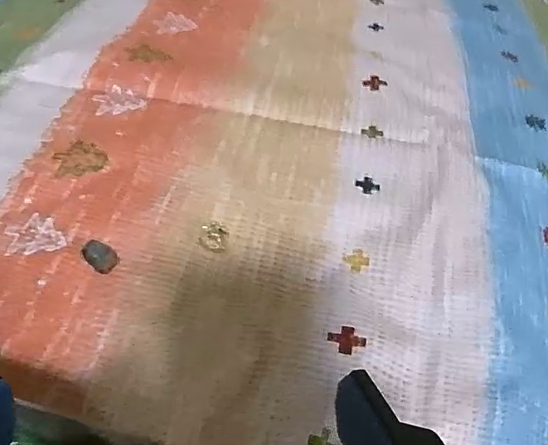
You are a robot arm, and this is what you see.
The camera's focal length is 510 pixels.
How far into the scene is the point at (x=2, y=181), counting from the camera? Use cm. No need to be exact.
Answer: 31
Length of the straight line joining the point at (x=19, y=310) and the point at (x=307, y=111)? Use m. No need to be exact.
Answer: 0.24
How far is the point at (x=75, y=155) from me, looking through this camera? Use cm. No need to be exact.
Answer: 33
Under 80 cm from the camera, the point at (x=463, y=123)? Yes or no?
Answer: Yes
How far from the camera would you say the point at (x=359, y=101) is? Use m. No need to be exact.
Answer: 0.39
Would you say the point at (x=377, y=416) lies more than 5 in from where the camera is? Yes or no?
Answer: No
